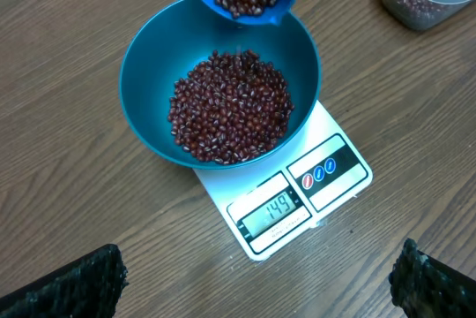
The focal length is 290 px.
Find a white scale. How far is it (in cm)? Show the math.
Pixel: (275, 194)
Opposite edges: (224, 218), (347, 139)
Span in pixels = √((347 - 224)² + (218 - 139)²) = 146 px
True span ≈ 15.2 cm
Distance from the camera = focal length · true span / span in pixels = 290 · 15.2 / 146 = 30.2 cm
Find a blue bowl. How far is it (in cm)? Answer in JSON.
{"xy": [187, 31], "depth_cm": 28.2}
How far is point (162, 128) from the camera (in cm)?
27.7
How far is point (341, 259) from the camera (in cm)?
28.8
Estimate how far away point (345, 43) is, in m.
0.36
